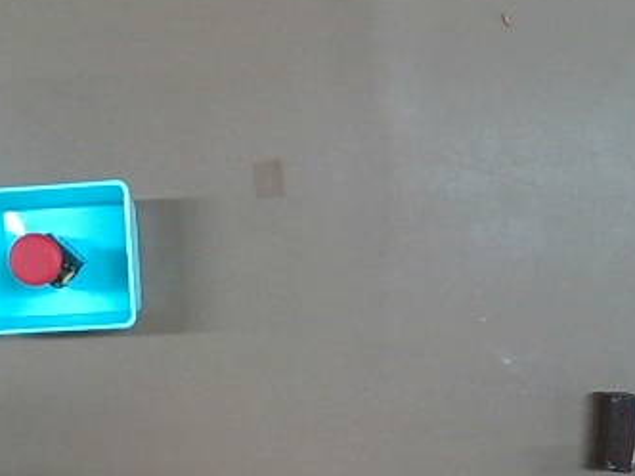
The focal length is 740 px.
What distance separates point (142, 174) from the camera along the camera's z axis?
1.985ft

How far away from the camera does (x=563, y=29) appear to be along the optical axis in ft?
2.091

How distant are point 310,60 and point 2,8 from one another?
25.7 centimetres

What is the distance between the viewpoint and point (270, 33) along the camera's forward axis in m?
0.618

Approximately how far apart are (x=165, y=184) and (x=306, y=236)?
124mm

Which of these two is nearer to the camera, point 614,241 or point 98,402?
point 98,402

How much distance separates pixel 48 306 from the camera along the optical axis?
0.594 m

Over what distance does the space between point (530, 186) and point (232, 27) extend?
0.902 ft

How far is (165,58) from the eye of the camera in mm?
610

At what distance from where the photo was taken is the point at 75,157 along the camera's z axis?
60.1 centimetres

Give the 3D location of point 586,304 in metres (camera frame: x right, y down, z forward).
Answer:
(0.217, 0.056, 0.629)

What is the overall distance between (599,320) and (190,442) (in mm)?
350

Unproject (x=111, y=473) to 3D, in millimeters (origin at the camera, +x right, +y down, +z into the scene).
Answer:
(-172, 197, 591)

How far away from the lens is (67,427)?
0.590 metres

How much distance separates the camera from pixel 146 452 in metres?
0.594

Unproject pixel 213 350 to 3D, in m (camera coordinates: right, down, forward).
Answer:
(-0.087, 0.094, 0.603)

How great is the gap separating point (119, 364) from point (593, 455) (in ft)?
1.309

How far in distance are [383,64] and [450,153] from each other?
0.091 meters

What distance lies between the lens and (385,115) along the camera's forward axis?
62.3 centimetres

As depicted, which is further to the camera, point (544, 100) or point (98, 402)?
point (544, 100)
